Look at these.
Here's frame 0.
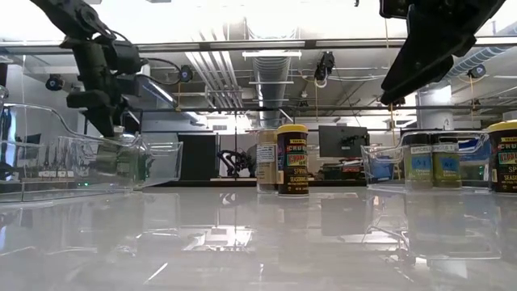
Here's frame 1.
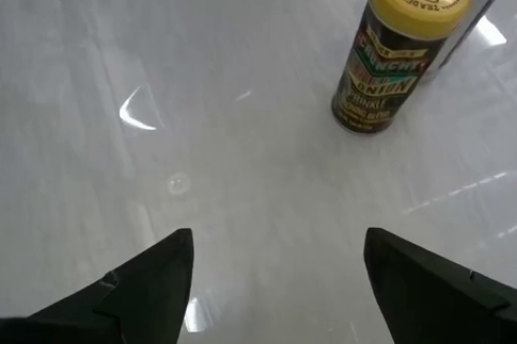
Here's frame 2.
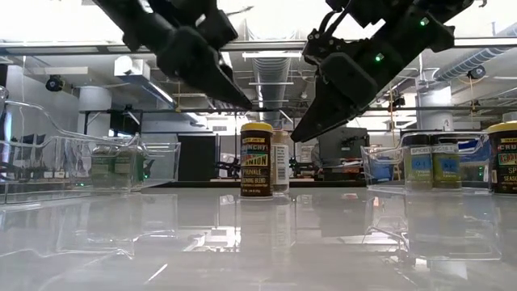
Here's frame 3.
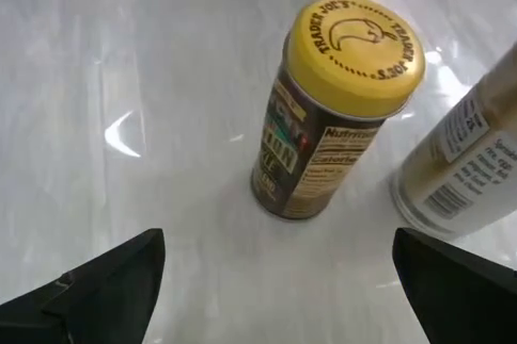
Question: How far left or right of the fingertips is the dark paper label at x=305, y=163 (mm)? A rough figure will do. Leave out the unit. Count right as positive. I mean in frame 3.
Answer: +9

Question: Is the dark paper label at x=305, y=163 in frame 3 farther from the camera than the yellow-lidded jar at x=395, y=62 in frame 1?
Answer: No

